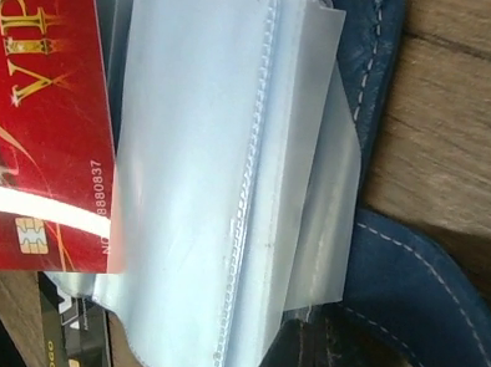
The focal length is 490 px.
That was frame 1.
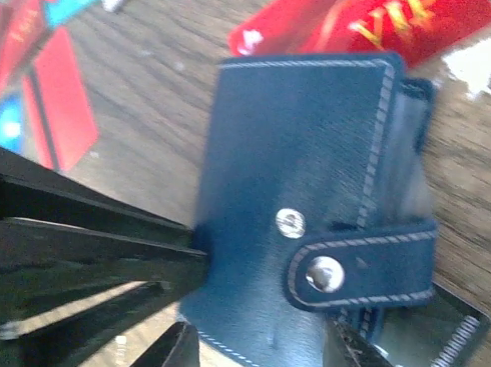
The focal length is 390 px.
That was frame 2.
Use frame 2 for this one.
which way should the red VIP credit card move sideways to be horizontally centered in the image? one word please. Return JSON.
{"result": "left"}
